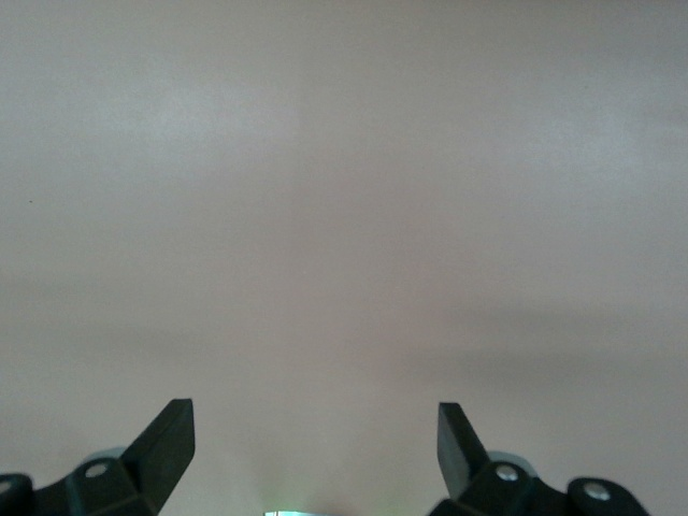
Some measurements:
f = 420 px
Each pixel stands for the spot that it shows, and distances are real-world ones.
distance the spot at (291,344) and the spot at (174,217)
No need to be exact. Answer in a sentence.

The direct distance between the spot at (291,344) and the spot at (174,217) works out to 10 in.

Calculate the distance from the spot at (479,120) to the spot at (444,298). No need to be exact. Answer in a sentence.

A straight line from the spot at (479,120) to the spot at (444,298) would be 10 in long.

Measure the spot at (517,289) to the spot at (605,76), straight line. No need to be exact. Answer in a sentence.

As the crow flies, the spot at (517,289) to the spot at (605,76) is 12 in.

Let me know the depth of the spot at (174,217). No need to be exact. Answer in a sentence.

The camera is separated from the spot at (174,217) by 23 in.

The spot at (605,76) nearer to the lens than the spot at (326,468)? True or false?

True

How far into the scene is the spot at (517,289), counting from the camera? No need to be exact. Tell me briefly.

The spot at (517,289) is at a depth of 23 in.

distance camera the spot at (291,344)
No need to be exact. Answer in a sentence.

The range from the camera to the spot at (291,344) is 24 in.

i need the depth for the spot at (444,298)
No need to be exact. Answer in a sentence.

From where the picture was taken, the spot at (444,298) is about 23 in away.

